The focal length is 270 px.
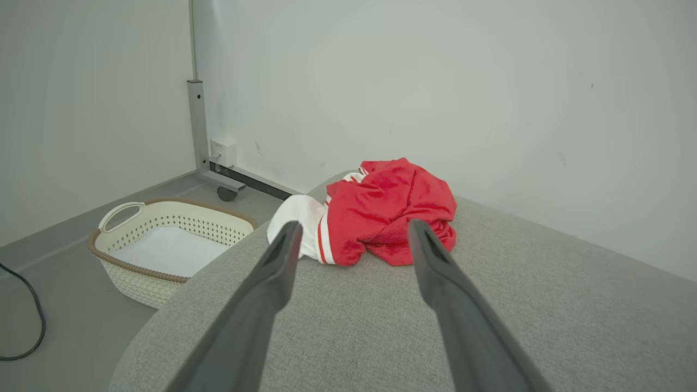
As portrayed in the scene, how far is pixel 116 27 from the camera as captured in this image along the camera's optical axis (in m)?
0.590

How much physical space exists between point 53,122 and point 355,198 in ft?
2.323

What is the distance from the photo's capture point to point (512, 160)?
678 millimetres

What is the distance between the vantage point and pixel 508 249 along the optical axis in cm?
34.3

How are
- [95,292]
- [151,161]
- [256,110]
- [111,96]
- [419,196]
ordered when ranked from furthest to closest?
1. [256,110]
2. [151,161]
3. [111,96]
4. [95,292]
5. [419,196]

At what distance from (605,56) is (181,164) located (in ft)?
3.889

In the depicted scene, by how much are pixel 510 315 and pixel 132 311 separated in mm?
688

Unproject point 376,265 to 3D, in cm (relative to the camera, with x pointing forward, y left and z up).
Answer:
(28.7, -3.0, -6.3)

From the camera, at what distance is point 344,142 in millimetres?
843

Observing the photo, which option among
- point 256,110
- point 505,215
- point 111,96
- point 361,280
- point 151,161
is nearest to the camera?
point 361,280

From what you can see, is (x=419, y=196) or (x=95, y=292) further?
(x=95, y=292)

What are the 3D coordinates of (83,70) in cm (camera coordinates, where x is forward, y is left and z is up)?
(55.8, 59.1, 30.5)

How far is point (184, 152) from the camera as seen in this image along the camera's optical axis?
894 millimetres

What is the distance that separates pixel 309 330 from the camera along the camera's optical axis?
0.722 ft

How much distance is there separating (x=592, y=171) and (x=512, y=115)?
0.232 meters

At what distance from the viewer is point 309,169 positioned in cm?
93.6

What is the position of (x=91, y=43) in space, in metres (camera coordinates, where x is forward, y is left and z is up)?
(0.557, 0.572, 0.365)

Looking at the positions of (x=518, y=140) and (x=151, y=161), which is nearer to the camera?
(x=518, y=140)

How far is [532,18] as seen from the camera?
1.826 feet

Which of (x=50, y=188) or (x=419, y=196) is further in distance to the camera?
(x=50, y=188)

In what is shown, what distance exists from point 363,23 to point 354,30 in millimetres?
28

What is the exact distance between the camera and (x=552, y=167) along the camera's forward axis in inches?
25.54

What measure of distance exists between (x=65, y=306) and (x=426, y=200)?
29.31 inches
